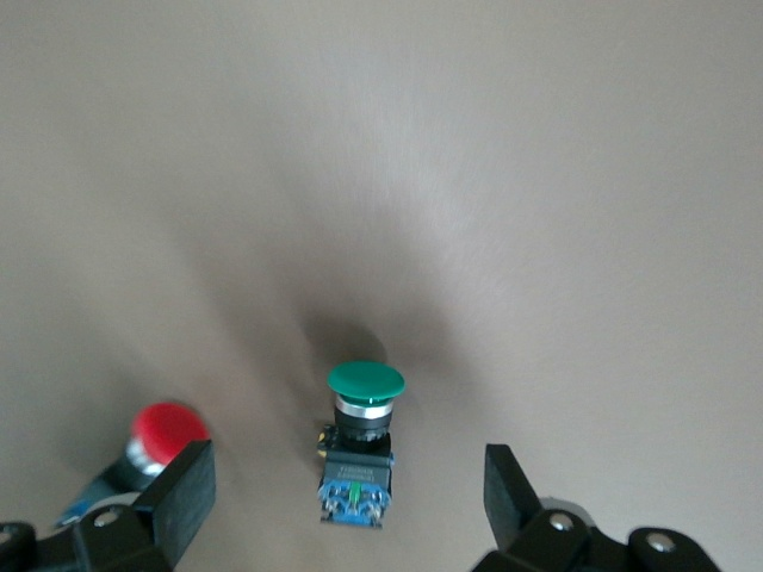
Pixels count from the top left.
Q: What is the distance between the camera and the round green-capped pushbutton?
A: It's 22.8cm away.
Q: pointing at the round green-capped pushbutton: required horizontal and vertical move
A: Roughly 0.0cm right and 0.6cm up.
